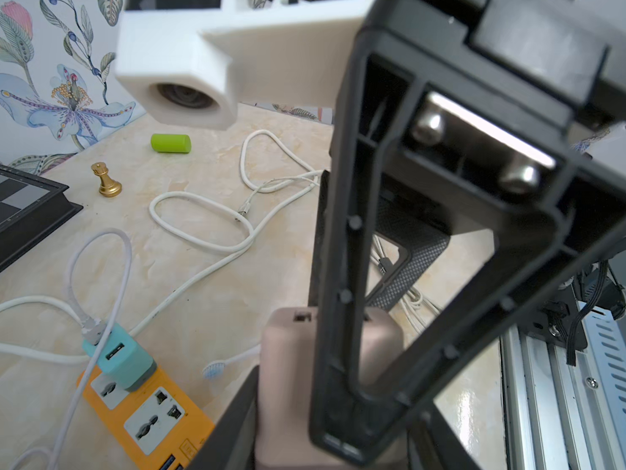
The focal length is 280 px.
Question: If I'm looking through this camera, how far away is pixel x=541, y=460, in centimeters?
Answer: Depth: 24.5cm.

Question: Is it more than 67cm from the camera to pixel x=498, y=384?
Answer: no

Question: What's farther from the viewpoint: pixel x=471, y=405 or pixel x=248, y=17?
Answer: It would be pixel x=471, y=405.

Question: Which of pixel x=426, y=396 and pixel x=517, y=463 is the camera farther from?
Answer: pixel x=517, y=463

